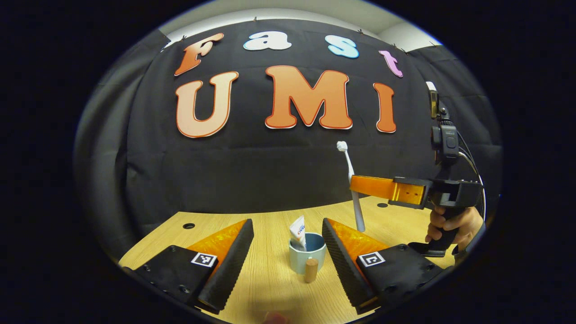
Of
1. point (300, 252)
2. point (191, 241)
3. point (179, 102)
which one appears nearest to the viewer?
point (300, 252)

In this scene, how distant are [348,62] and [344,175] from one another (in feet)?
2.257

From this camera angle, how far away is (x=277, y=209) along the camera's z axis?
585mm

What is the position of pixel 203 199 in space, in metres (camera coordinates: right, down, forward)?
(-0.384, 0.183, 0.548)

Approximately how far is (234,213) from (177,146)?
0.443 meters

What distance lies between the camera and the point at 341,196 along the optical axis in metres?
0.610

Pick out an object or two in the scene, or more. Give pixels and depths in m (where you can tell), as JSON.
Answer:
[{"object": "white toothbrush", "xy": [358, 213]}, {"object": "wooden desktop", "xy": [270, 288]}, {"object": "white toothpaste tube", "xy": [298, 229], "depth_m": 0.226}, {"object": "light blue cup", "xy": [308, 256], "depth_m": 0.217}]

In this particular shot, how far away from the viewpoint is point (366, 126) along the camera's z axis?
581mm

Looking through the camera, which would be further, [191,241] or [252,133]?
[252,133]

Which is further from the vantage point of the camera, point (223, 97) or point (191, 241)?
point (223, 97)

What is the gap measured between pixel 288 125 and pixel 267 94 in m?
0.175

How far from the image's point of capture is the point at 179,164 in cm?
51.8

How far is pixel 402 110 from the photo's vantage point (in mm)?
596

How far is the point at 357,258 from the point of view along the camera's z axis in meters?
0.063

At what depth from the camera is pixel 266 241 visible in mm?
369

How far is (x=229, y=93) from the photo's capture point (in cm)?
50.5

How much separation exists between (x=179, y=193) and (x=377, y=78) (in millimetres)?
1271

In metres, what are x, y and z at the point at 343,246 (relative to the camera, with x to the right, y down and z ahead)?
(0.042, 0.072, 0.085)
